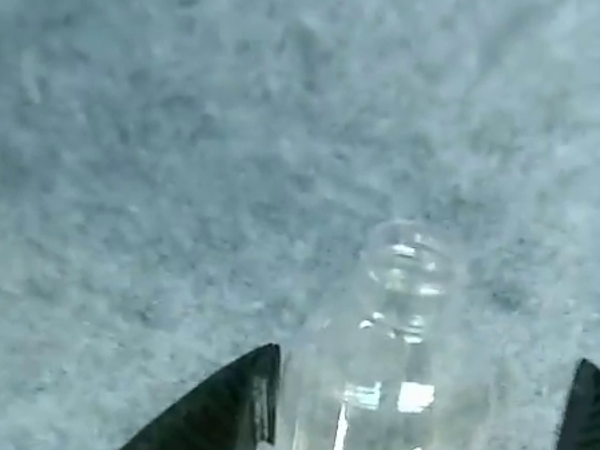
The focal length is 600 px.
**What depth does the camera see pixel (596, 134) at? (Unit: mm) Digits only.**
110

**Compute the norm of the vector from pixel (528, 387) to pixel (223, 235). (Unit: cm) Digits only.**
7.9

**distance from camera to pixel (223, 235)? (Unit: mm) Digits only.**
129

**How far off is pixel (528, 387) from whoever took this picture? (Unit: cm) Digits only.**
13.7

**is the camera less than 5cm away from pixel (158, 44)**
no

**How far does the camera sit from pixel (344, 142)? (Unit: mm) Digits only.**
117

